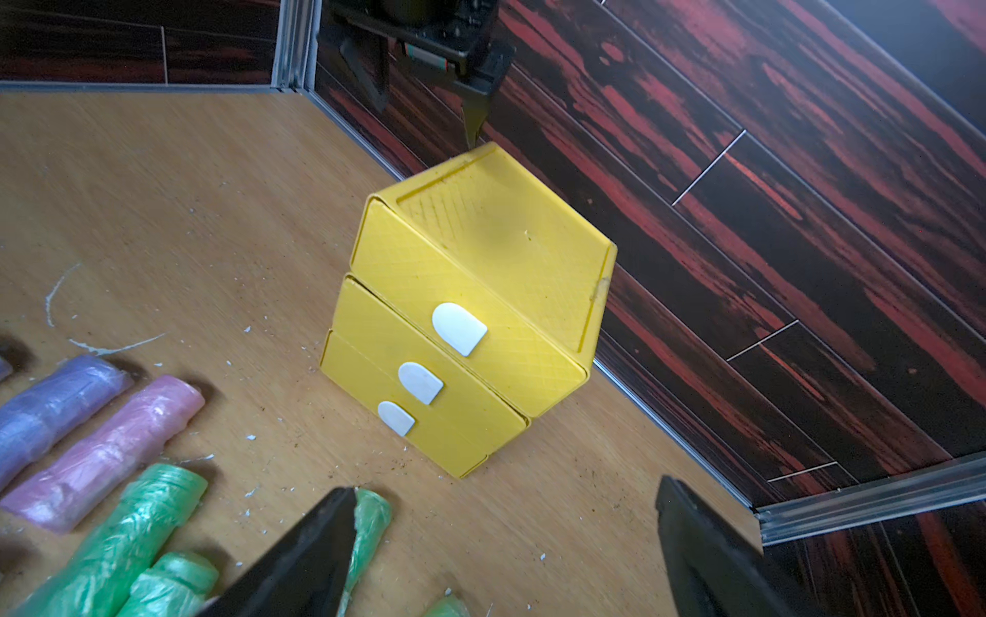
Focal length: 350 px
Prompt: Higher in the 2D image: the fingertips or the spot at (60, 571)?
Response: The fingertips

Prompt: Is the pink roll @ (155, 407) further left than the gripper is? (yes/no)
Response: Yes

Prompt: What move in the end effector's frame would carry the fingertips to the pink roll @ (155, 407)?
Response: Left by 26.2 cm, then down by 9.3 cm, then forward by 13.6 cm

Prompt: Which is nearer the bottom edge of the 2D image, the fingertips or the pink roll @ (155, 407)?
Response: The fingertips

